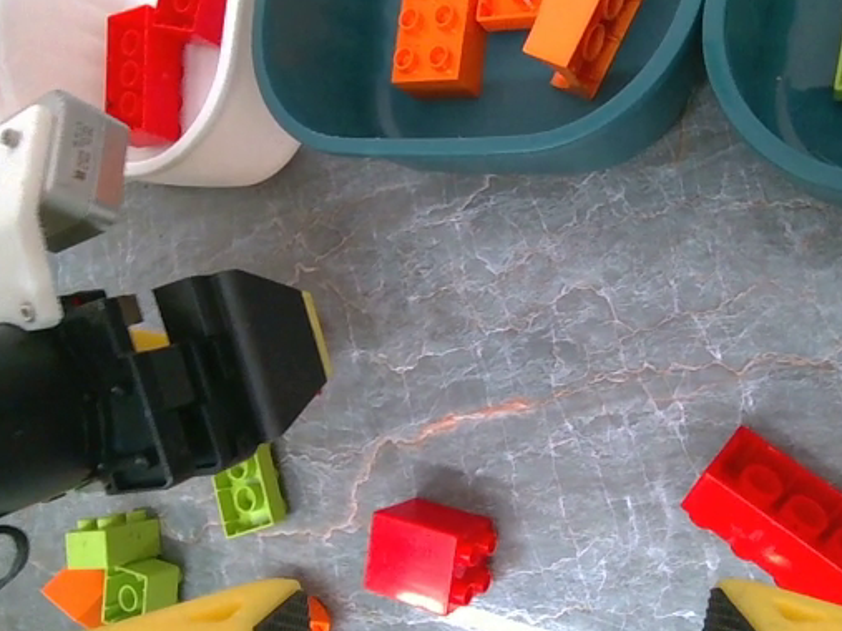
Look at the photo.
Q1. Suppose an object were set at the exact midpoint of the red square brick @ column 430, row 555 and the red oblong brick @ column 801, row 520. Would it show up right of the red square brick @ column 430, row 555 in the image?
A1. yes

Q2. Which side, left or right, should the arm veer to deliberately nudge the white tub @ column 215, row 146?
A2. left

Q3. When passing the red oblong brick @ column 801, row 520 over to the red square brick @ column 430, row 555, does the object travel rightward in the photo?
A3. no

